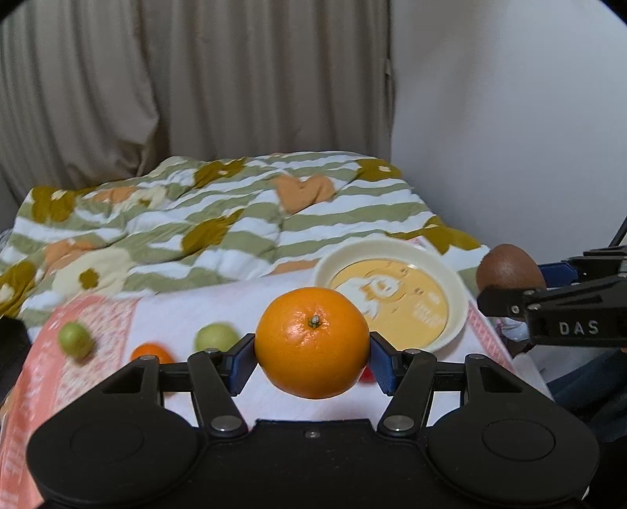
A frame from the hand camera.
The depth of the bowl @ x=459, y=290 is 35.3 centimetres.
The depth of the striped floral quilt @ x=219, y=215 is 87.8 centimetres.
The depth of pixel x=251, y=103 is 119.2 centimetres.
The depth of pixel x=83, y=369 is 28.7 centimetres.
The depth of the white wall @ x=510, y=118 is 59.9 centimetres.
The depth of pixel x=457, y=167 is 90.1 centimetres.
